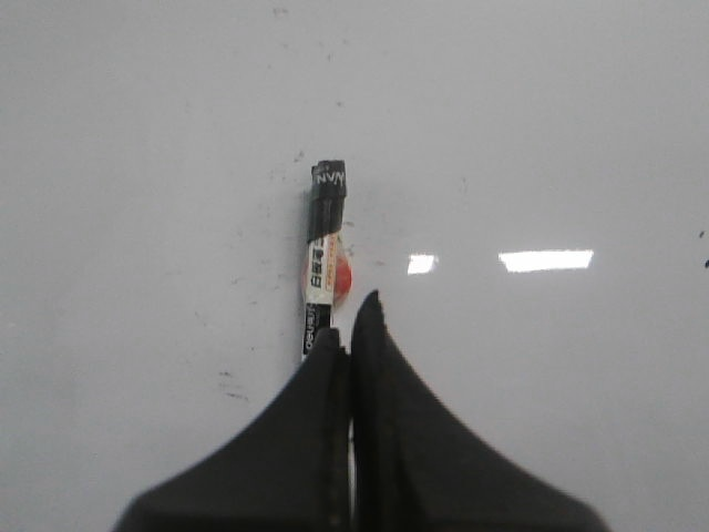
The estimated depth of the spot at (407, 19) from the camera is 34.1 cm.
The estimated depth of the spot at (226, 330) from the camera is 32.5 cm.
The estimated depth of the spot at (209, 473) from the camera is 6.3 cm.
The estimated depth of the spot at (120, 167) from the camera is 33.6 cm.
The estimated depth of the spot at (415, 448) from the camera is 7.2 cm.
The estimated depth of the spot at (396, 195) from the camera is 33.1 cm.
